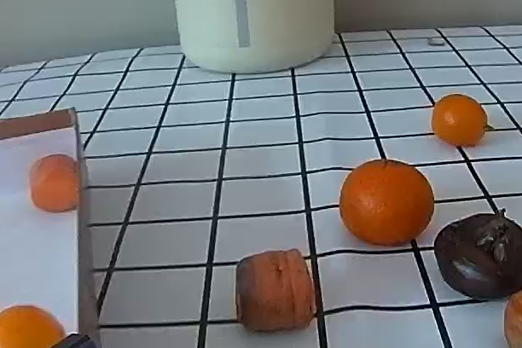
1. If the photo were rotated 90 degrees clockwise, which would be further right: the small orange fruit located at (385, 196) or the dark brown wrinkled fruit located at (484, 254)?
the small orange fruit
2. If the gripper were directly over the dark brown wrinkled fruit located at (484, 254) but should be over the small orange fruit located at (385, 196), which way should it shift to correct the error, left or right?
left
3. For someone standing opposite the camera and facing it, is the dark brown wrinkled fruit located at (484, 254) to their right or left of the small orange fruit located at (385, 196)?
left
